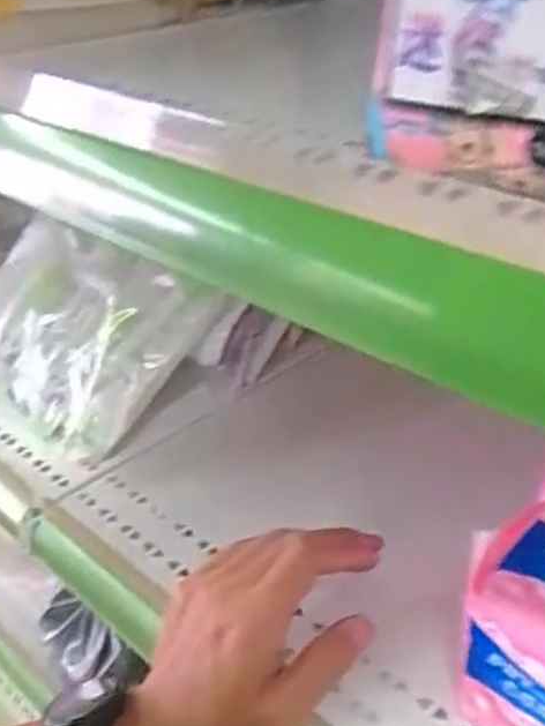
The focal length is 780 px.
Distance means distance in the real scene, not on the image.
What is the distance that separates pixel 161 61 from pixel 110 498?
11.83 inches

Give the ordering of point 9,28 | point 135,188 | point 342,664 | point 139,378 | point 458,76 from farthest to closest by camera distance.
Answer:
point 139,378 → point 9,28 → point 342,664 → point 135,188 → point 458,76

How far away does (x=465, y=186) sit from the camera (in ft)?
0.728

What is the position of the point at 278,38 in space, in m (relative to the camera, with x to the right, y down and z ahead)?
(0.005, -0.238, 0.592)

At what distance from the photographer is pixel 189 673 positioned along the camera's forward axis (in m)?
0.382

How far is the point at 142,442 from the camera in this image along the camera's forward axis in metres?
0.609

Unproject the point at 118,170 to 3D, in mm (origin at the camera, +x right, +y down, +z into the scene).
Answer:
(-53, -66, 276)

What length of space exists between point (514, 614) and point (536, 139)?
0.220 meters

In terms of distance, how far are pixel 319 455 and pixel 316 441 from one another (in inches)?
0.59

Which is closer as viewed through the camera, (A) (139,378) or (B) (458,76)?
(B) (458,76)

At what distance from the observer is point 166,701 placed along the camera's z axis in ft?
1.255

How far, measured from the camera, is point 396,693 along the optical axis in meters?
0.398

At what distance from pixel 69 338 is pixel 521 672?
0.416 m

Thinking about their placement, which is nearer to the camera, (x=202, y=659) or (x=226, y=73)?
(x=202, y=659)

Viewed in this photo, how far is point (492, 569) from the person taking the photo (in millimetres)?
356

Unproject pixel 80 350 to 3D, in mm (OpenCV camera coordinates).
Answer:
(-148, -9, 610)

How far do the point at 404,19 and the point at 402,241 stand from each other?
6.6 cm

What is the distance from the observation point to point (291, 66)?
0.642m

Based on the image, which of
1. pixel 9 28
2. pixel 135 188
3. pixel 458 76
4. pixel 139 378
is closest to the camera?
pixel 458 76

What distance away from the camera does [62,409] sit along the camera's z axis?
0.592 m

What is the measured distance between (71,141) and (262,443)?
343 mm

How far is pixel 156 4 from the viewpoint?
0.515 metres

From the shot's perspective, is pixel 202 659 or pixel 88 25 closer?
pixel 202 659
